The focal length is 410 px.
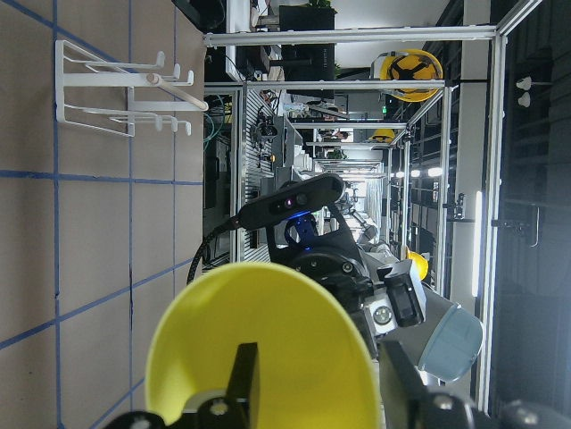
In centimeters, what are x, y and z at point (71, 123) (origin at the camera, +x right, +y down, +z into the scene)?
(-37.3, -15.9, 71.4)

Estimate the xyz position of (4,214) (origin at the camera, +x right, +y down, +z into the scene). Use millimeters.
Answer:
(-399, -3, 580)

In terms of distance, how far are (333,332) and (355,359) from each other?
14mm

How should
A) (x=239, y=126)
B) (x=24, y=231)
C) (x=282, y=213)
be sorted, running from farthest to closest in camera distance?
(x=239, y=126) → (x=24, y=231) → (x=282, y=213)

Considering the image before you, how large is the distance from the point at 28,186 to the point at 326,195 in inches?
20.66

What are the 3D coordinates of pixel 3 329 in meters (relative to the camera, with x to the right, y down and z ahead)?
(-0.405, 0.161, 0.586)

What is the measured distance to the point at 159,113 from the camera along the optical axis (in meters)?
1.002

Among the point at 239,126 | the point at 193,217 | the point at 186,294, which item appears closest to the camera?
the point at 186,294

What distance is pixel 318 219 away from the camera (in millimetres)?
351

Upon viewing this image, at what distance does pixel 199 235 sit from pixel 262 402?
1.221 metres

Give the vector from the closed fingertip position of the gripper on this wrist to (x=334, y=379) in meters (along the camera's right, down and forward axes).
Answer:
(0.008, 0.014, 0.020)

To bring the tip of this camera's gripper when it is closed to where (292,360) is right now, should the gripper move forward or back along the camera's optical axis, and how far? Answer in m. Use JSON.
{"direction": "forward", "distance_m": 0.031}

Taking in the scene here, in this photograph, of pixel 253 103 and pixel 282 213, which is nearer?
pixel 282 213

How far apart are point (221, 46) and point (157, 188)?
577 mm

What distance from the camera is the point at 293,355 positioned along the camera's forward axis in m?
0.191

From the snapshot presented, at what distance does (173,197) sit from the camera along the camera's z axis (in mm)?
1150

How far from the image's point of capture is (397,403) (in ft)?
0.427

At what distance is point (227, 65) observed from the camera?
1860 mm

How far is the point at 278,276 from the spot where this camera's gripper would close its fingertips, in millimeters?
39

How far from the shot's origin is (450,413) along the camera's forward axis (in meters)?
0.112

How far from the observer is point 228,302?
18.6cm

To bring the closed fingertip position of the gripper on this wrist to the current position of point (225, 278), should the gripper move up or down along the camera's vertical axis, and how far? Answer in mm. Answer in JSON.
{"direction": "up", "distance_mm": 31}

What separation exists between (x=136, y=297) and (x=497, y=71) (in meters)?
1.149

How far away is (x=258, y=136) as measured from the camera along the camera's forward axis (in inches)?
85.38

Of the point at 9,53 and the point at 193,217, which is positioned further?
the point at 193,217

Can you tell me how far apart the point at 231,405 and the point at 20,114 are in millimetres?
647

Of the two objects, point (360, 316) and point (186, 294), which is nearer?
point (186, 294)
